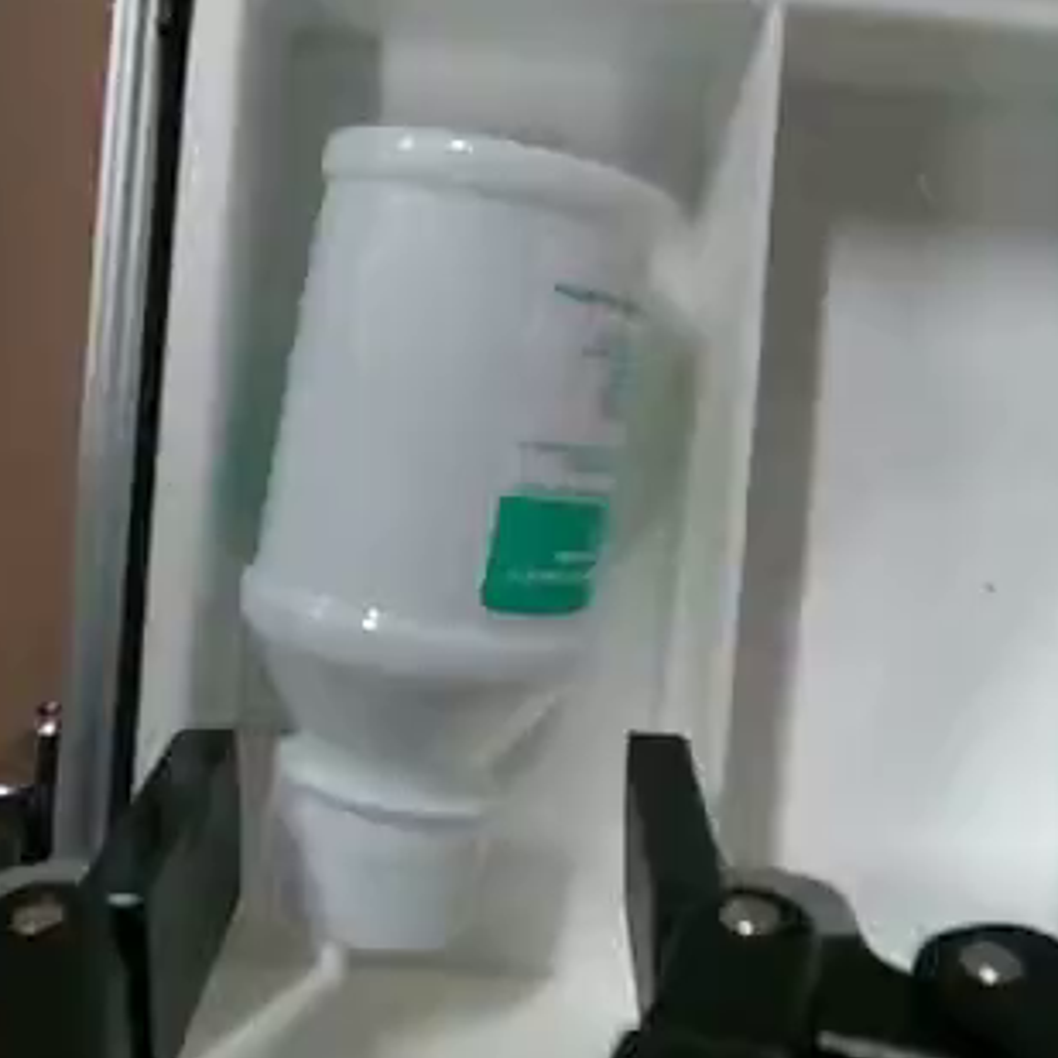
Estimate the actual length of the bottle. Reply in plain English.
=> It measures roughly 10.2 cm.
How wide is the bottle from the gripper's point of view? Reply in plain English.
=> I'd put it at 4.1 cm.
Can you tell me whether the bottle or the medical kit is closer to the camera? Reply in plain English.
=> The closer one is the bottle.
